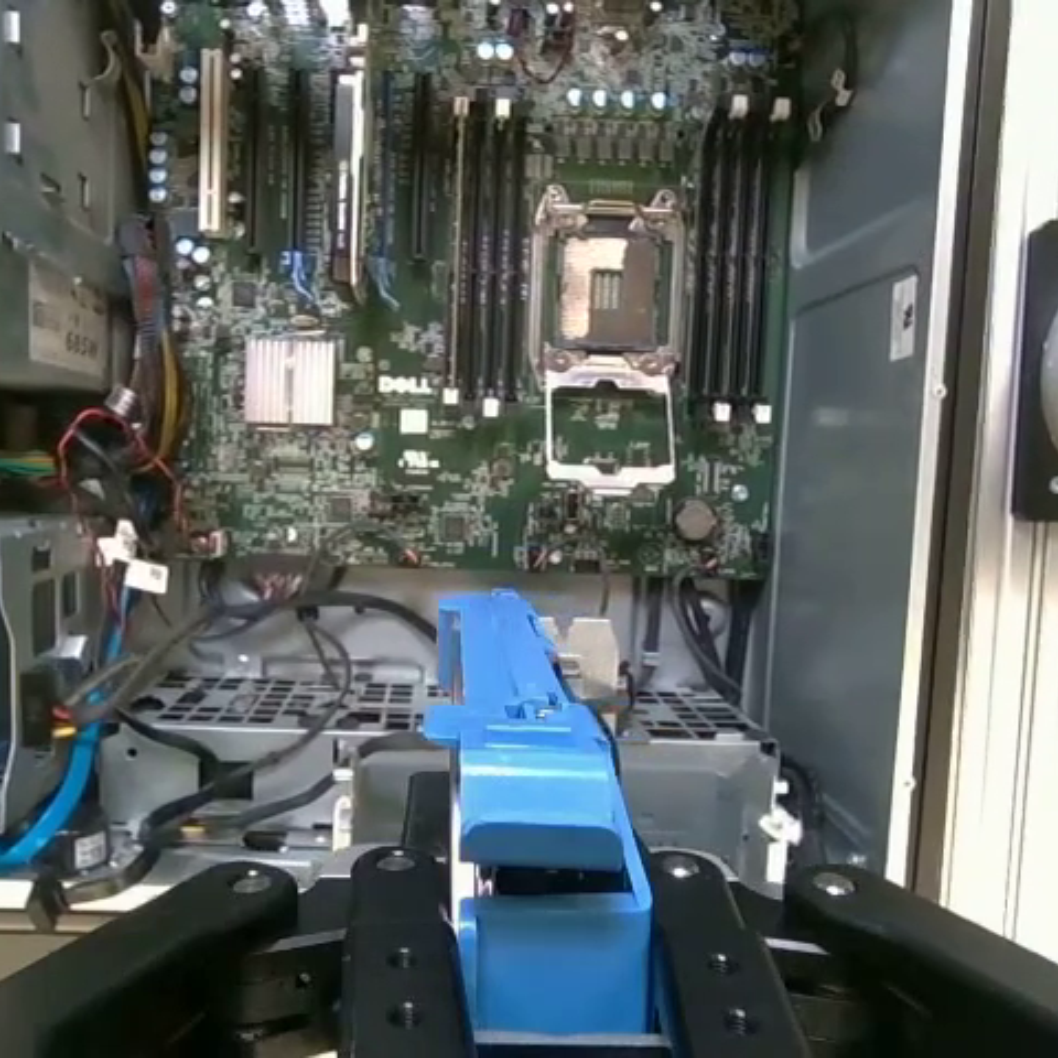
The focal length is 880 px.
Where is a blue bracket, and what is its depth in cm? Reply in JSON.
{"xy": [558, 959], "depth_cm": 10.0}
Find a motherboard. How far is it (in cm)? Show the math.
Location: (479, 230)
Edge pixels: (173, 278), (783, 289)
Size in the image = √((783 - 173)² + (289 - 278)²) = 610 px
Actual size ≈ 31.1 cm
Depth = focal length · actual size / size in the image = 880 · 31.1 / 610 = 44.9 cm
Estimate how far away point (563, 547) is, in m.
0.457
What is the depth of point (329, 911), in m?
0.109
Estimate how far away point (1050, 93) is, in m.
0.462
